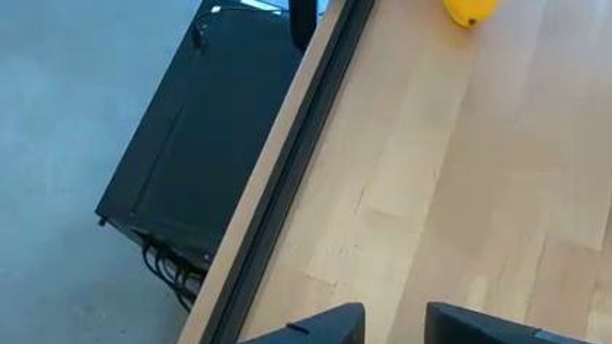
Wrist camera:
Starting at the middle of the photo, does the path to the yellow fruit seen at (461, 0) head away from or towards the left border?
away from
Sweeping sideways from the photo's centre, which direction gets you to the edge without ever passing the yellow fruit seen at (461, 0), left or right?
left
